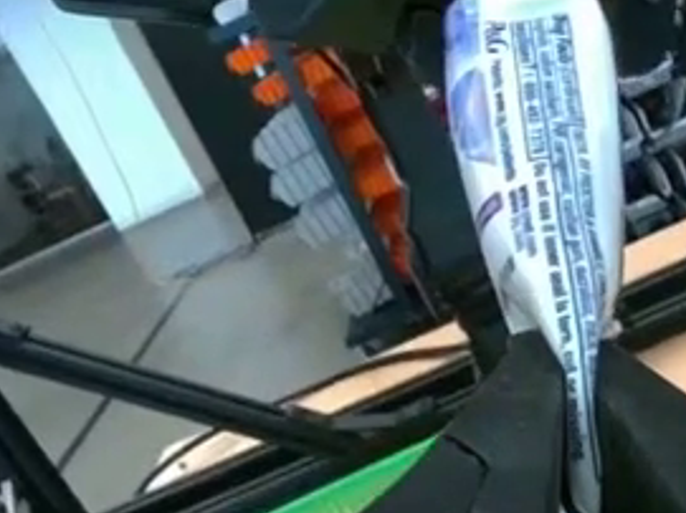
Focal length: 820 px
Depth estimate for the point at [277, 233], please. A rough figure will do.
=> The camera sees the point at [277, 233] at a depth of 4.7 meters.
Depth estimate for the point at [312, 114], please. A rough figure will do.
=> The camera sees the point at [312, 114] at a depth of 2.5 meters.
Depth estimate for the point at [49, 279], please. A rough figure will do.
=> The camera sees the point at [49, 279] at a depth of 5.2 meters.
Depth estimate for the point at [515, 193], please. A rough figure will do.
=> The camera sees the point at [515, 193] at a depth of 0.1 meters.
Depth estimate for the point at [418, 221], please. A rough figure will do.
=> The camera sees the point at [418, 221] at a depth of 0.5 meters.
